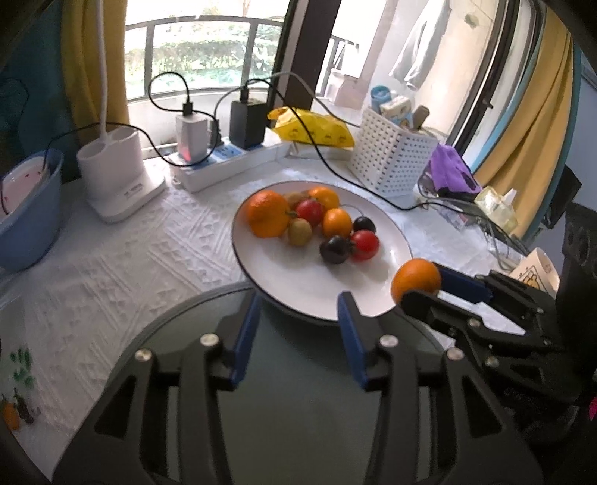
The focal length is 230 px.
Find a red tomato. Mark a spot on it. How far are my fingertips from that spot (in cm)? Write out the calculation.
Where the fingertips would meet: at (296, 301), depth ~ 13.1 cm
Red tomato: at (365, 243), depth ~ 21.0 cm
Forward = object depth - fingertip depth = 21.0 - 13.1 = 7.9 cm
Right of the fingertips ~ 6.6 cm
Down from the fingertips ~ -3.3 cm
Total distance = sqrt(forward**2 + right**2 + down**2) = sqrt(7.9**2 + 6.6**2 + (-3.3)**2) = 10.8 cm
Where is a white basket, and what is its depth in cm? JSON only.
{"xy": [390, 157], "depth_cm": 28.3}
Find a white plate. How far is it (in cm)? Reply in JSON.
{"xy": [295, 277], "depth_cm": 19.9}
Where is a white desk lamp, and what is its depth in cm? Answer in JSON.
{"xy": [119, 184], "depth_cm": 21.0}
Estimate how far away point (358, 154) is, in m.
0.34
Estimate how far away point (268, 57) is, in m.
1.36
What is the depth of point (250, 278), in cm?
15.7
